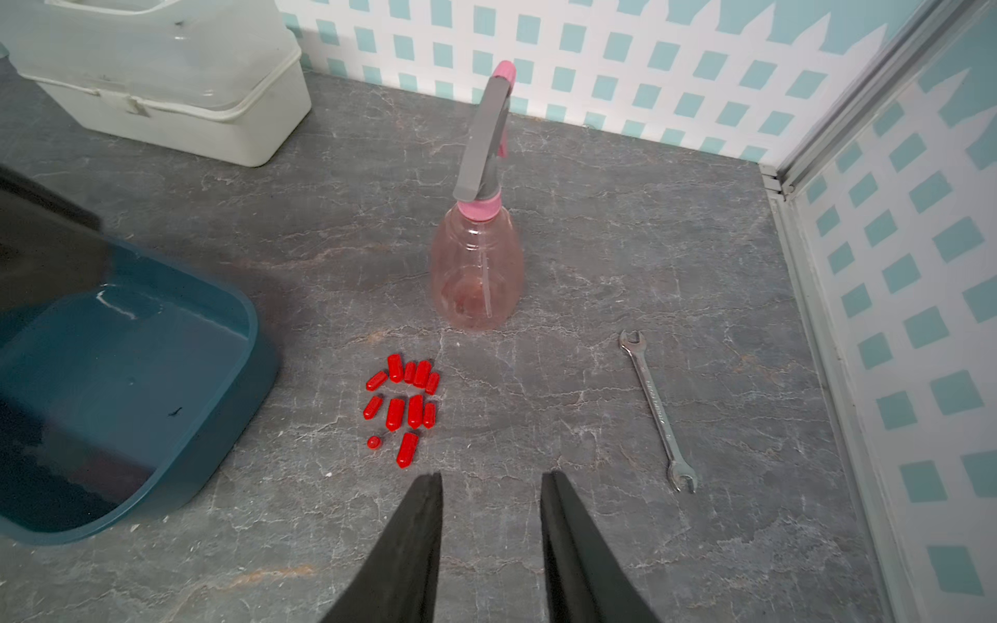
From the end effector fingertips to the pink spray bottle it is 19.1 cm.
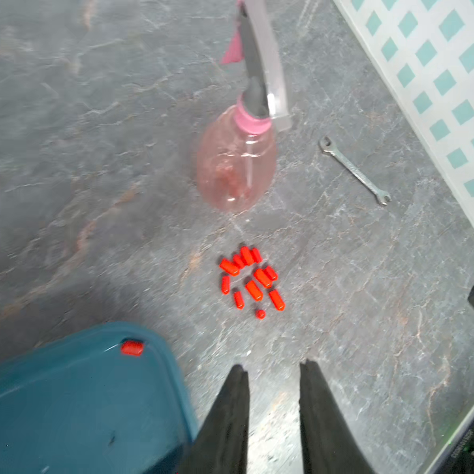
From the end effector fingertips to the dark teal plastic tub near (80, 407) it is 23.4 cm.
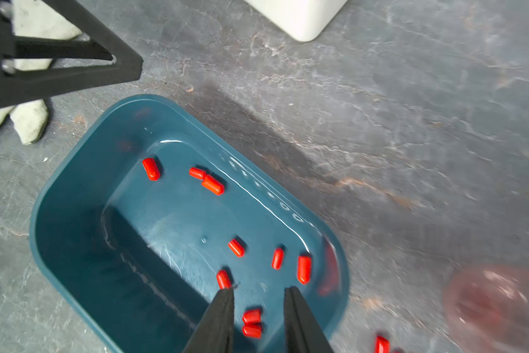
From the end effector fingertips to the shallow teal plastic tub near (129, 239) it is 19.4 cm.
